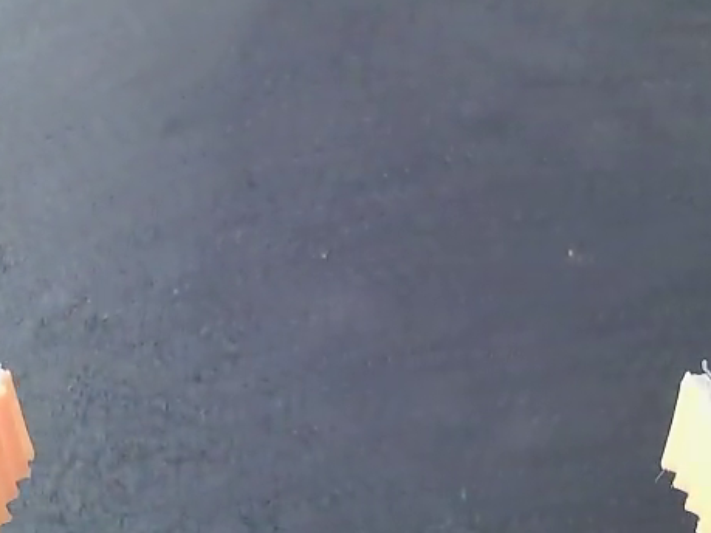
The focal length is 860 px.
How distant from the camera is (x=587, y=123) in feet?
1.114

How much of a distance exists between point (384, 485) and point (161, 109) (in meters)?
0.199

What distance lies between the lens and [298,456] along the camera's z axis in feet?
0.940

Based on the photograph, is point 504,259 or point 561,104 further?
point 561,104

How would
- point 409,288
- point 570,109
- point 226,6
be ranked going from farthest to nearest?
point 226,6
point 570,109
point 409,288

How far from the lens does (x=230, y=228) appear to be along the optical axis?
336 millimetres

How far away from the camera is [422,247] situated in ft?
1.053

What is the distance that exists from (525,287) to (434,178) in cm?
6.0

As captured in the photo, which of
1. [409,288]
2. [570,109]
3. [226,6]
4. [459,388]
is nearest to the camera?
[459,388]

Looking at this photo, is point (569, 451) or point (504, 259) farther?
point (504, 259)

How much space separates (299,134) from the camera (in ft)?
1.166

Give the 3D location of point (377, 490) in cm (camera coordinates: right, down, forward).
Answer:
(0.7, 7.4, 27.7)

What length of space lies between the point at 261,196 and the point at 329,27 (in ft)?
0.318

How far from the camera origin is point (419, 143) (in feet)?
1.131

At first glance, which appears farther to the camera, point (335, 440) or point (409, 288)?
point (409, 288)

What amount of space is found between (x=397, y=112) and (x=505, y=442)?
148mm

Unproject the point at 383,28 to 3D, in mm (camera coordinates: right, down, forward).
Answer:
(13, -109, 380)

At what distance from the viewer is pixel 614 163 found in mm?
328

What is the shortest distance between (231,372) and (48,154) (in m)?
0.148

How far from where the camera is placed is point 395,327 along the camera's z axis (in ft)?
1.003

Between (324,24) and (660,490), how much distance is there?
254mm

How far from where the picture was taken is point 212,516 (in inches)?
10.98

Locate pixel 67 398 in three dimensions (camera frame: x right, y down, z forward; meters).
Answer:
(-0.110, 0.051, 0.308)
